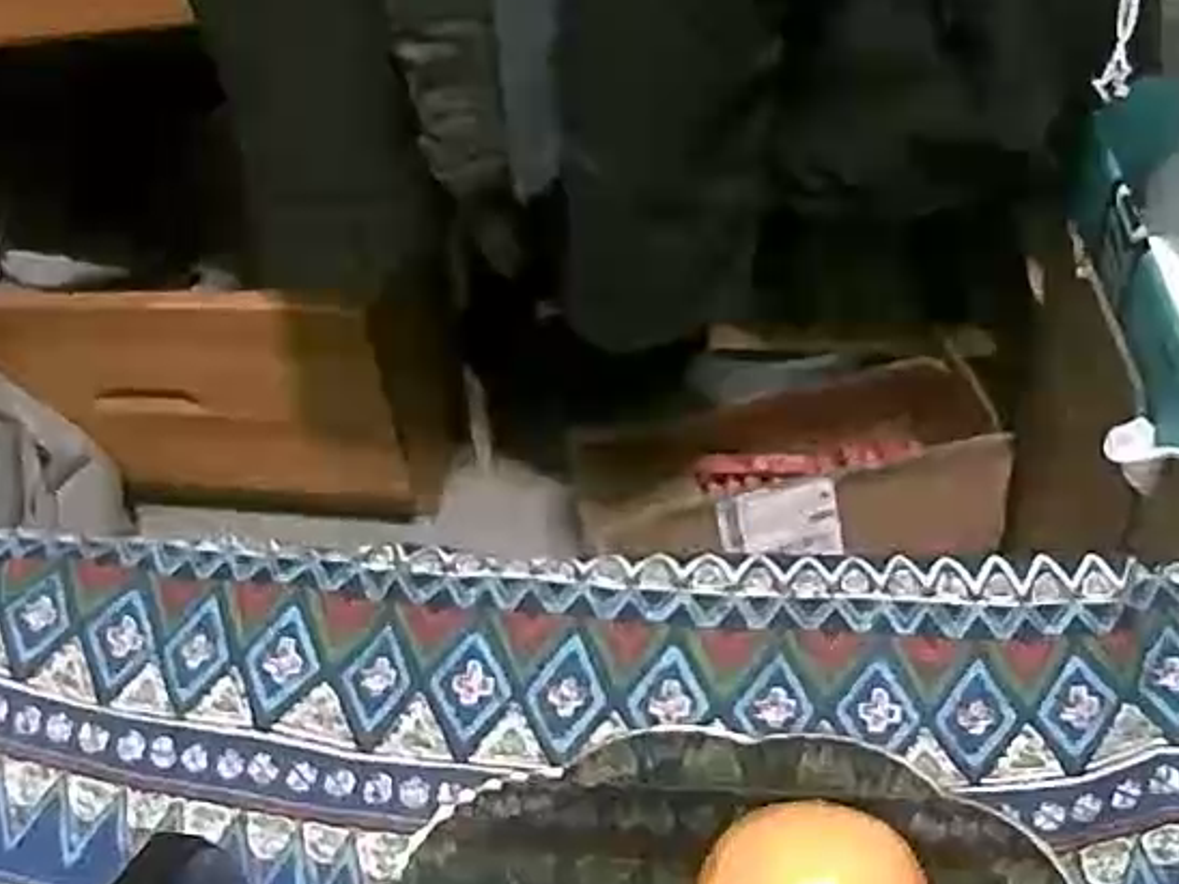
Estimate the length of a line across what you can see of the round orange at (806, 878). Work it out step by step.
True size: about 6.6 cm
Edges: (698, 878), (926, 878)
Apparent size = 926 - 698 = 228 px
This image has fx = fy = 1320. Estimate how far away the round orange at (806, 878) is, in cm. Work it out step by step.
Distance from the camera = focal length * true size / apparent size = 1320 * 6.6 / 228 = 38.2 cm
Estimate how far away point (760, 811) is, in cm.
37.6
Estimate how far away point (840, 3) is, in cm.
67.5
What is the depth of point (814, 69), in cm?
69.4
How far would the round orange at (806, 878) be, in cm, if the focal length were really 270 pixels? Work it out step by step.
Distance from the camera = focal length * true size / apparent size = 270 * 6.6 / 228 = 7.8 cm
